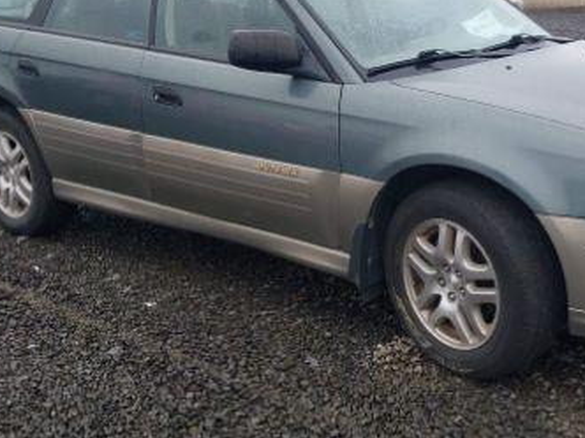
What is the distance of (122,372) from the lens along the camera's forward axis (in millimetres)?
3628

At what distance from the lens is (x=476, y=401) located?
324 centimetres

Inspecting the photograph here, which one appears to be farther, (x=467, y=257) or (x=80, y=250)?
(x=80, y=250)

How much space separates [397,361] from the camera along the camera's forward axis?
358 centimetres

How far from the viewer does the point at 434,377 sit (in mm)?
3435

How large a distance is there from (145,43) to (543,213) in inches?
83.6

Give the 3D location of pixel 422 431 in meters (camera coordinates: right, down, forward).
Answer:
(0.43, 0.71, 3.09)

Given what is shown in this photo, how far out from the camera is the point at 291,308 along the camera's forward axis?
13.5 ft

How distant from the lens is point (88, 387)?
11.6ft

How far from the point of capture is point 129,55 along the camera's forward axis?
4.32m

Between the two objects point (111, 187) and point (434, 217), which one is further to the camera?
point (111, 187)

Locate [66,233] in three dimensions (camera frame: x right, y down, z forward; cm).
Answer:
(-127, 8, 532)

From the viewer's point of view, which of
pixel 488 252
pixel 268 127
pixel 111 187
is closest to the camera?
pixel 488 252

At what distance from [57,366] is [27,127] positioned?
1.72 meters

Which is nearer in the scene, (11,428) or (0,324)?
(11,428)

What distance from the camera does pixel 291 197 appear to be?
3737 mm

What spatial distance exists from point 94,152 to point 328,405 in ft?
6.35

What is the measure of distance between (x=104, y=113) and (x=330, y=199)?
1.39 m

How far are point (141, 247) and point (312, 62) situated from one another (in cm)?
182

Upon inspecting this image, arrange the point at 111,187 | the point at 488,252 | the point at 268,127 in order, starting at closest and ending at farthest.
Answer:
the point at 488,252, the point at 268,127, the point at 111,187

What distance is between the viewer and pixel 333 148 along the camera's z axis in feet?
11.7

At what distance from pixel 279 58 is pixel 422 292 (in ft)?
3.46

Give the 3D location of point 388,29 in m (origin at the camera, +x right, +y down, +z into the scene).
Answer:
(0.41, -0.81, 3.87)
